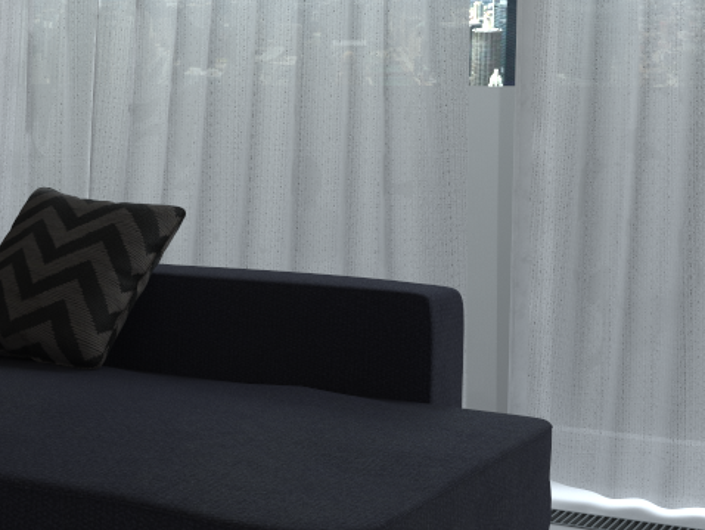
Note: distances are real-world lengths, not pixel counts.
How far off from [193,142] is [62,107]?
0.44 meters

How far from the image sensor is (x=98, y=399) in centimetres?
227

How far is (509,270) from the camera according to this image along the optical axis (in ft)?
10.6

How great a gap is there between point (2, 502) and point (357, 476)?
0.49 metres

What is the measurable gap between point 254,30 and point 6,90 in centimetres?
82

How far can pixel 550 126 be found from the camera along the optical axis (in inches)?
118

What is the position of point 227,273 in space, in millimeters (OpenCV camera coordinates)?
(-255, 15, 2730)

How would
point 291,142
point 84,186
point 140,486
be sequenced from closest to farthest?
1. point 140,486
2. point 291,142
3. point 84,186

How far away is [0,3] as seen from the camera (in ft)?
12.4

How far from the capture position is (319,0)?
129 inches

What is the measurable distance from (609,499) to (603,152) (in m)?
0.78

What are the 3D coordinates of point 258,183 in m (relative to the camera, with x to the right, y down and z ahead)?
(-0.24, -0.21, 3.39)

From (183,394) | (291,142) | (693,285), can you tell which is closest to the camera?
(183,394)

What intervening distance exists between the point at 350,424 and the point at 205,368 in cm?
60

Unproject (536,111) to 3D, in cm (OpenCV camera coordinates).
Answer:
(43, -35, 299)

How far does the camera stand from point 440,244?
10.5ft

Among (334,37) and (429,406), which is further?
(334,37)

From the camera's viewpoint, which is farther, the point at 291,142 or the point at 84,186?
the point at 84,186

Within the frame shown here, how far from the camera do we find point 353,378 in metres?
2.58

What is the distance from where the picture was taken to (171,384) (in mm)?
2485

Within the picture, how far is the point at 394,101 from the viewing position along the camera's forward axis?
3.18m

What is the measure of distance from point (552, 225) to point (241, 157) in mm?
887

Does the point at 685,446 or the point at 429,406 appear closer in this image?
the point at 429,406
